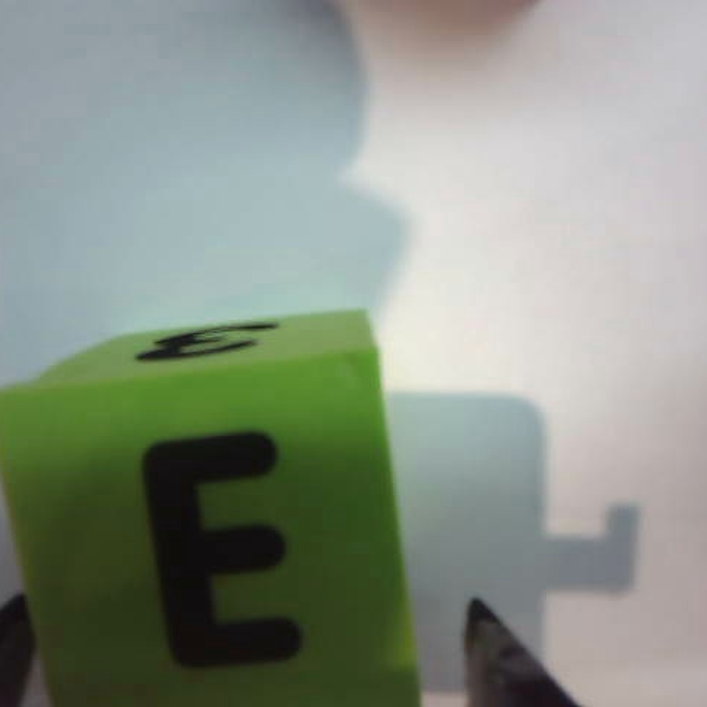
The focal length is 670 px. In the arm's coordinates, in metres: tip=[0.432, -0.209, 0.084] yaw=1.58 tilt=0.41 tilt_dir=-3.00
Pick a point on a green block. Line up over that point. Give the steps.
Green block: pixel (196, 477)
Where the gripper would land: (246, 623)
Offset right in the image ~ -0.005 m
Offset up in the image ~ 0.024 m
Image right, in the arm's axes = (cos(yaw), sin(yaw)) = (cos(1.58), sin(1.58)) = (-0.009, 1.000)
Image up, in the arm's axes = (-sin(yaw), cos(yaw)) = (-1.000, -0.009)
Move = offset right * image right + offset up * image up = -0.005 * (-0.009, 1.000) + 0.024 * (-1.000, -0.009) = (-0.024, -0.005) m
New position = tip + move = (0.432, -0.209) + (-0.024, -0.005) = (0.408, -0.214) m
Length of the move = sqrt((-0.024)**2 + (-0.005)**2) = 0.025 m
Already lined up (within 0.02 m)? 0.025 >= 0.02, so no
